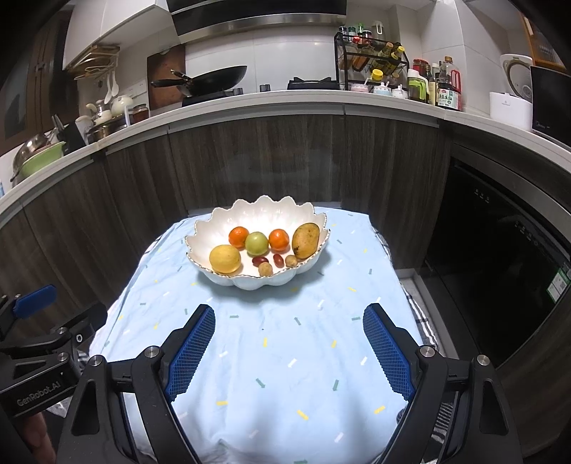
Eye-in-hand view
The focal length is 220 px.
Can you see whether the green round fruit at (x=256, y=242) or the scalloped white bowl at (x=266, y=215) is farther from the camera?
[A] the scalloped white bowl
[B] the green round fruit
A

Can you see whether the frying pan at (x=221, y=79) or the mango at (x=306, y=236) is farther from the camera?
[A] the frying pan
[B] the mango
A

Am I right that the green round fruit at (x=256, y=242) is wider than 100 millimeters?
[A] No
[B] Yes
A

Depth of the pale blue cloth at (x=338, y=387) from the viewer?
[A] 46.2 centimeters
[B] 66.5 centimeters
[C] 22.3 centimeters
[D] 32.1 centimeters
C

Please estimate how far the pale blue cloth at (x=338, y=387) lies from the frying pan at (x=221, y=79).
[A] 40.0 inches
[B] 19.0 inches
A

